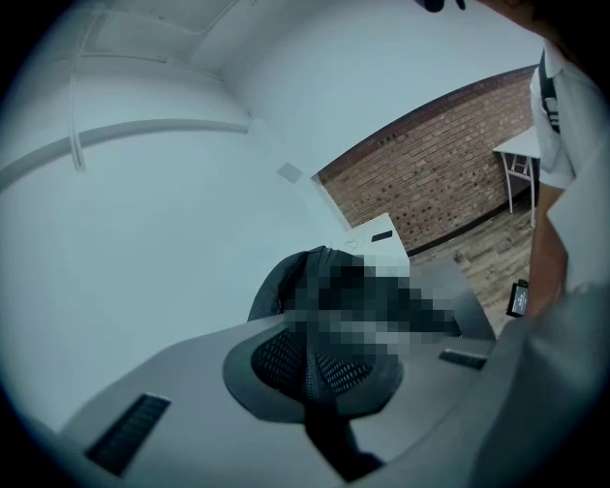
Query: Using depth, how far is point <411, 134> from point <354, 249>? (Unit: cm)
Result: 120.1 centimetres.
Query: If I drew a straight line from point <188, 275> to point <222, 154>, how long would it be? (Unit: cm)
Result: 77.5 centimetres.
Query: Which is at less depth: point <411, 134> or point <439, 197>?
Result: Point <411, 134>.
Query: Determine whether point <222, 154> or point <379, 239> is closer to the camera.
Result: Point <222, 154>.
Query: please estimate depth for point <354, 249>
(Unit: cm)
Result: 109.6 centimetres.
